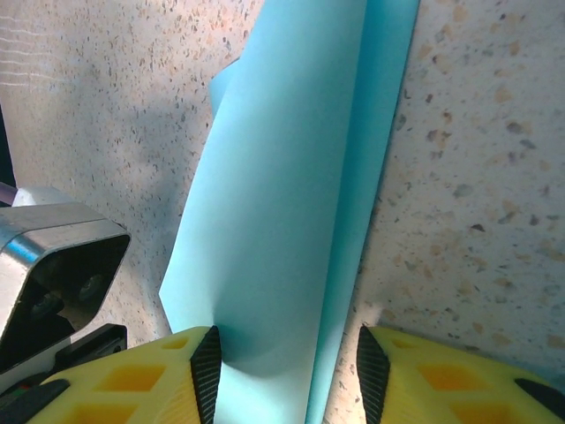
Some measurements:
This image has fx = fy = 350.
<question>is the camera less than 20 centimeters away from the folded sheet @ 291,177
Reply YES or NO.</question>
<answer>YES</answer>
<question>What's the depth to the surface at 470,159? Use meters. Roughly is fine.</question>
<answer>0.07 meters</answer>
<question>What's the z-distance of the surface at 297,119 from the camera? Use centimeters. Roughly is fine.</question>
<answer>8 centimeters</answer>
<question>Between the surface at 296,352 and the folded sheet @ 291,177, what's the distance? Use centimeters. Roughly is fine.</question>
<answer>5 centimeters</answer>
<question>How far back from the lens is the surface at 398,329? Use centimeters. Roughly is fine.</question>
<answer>9 centimeters</answer>
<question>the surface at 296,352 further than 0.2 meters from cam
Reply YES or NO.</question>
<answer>NO</answer>
